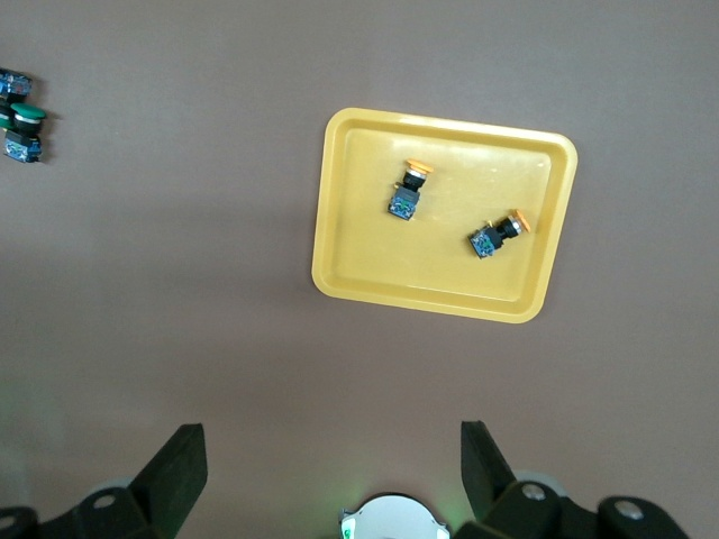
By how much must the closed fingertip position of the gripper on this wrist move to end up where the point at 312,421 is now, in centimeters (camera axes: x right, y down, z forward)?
(-7.2, 19.4, 56.7)

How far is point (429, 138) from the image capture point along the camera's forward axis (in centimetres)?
60.1

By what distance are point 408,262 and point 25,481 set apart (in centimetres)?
85.2

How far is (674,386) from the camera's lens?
653 mm

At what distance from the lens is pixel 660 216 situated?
593 millimetres

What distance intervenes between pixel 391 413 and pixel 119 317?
478 millimetres

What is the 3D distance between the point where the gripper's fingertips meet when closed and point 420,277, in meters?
0.50

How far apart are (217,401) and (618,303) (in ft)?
2.15

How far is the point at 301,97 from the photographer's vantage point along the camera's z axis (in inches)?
23.66

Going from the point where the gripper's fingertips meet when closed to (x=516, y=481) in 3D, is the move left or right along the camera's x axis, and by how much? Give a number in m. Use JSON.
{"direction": "right", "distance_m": 0.051}

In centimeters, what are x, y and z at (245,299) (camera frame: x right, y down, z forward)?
(-18.4, 4.4, 68.7)

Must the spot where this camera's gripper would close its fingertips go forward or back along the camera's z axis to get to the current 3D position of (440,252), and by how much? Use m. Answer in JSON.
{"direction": "forward", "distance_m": 0.475}

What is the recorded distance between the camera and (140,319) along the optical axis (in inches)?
28.14

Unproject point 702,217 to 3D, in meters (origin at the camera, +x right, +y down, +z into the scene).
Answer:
(0.465, -0.074, 0.587)

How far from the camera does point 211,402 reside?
74.2 cm

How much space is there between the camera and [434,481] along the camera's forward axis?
0.74m

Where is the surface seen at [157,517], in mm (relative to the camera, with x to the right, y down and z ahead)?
(-55, 66, 115)

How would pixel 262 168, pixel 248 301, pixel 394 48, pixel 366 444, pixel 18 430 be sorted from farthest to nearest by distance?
pixel 18 430 > pixel 366 444 > pixel 248 301 > pixel 262 168 > pixel 394 48

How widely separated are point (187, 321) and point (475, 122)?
1.760 ft

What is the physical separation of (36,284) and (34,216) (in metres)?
0.12

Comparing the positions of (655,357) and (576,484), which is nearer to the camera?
(655,357)

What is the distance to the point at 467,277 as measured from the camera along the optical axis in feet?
2.12

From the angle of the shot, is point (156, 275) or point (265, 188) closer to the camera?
point (265, 188)

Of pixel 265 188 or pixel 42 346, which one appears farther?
pixel 42 346

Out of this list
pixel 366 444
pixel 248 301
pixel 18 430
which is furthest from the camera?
pixel 18 430

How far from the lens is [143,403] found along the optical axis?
0.76 m

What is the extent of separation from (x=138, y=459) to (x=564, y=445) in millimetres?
747
